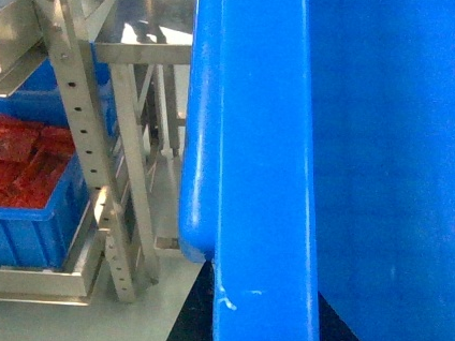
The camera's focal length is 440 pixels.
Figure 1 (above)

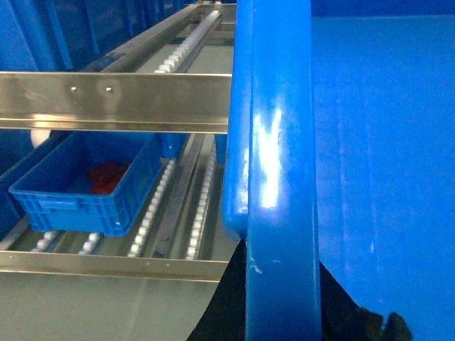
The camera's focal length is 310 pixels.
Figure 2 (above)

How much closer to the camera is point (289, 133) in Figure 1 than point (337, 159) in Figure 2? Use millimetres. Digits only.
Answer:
161
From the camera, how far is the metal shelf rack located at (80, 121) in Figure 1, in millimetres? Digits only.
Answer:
752
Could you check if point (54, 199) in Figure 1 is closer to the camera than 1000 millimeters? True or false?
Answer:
True
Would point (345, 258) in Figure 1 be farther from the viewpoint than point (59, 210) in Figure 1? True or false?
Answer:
False
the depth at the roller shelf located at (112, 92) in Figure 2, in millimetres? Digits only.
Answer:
488
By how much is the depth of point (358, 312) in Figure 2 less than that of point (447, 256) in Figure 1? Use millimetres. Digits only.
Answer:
160
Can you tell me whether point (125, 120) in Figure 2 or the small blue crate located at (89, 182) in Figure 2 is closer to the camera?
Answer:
point (125, 120) in Figure 2
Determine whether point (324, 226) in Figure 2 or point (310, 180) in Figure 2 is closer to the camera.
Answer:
point (310, 180) in Figure 2
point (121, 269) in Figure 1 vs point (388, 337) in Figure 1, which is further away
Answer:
point (121, 269) in Figure 1
